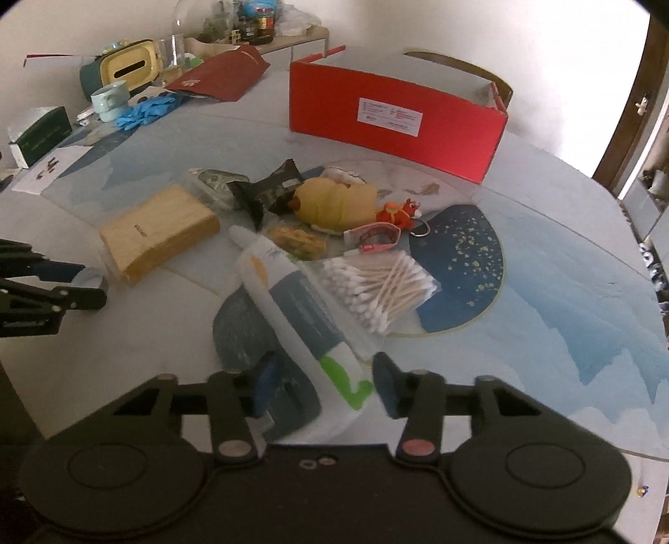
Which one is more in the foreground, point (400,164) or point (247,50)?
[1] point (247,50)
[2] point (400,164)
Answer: [2] point (400,164)
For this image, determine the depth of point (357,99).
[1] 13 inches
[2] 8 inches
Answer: [1] 13 inches
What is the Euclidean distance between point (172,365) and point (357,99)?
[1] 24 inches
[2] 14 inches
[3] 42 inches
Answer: [2] 14 inches
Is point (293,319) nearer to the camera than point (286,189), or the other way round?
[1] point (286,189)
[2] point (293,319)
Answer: [2] point (293,319)
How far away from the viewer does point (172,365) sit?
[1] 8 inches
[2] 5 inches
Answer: [1] 8 inches
